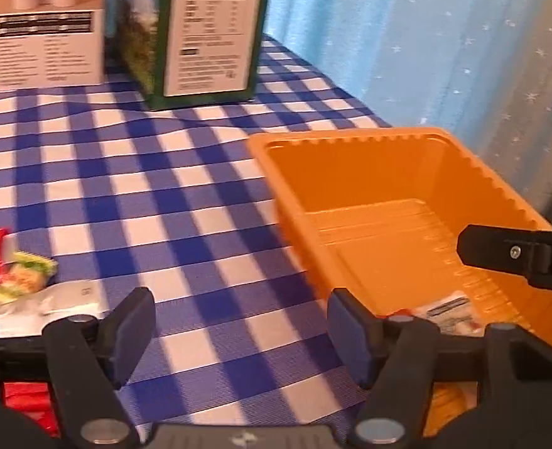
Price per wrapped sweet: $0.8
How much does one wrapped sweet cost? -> One wrapped sweet costs $0.8.
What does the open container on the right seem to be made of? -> Molded plastic
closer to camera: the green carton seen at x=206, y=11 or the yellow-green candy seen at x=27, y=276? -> yellow-green candy
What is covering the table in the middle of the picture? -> It is a blue and white checked tablecloth.
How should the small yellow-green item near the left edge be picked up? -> Grip it gently from both sides so that it doesn't get crushed.
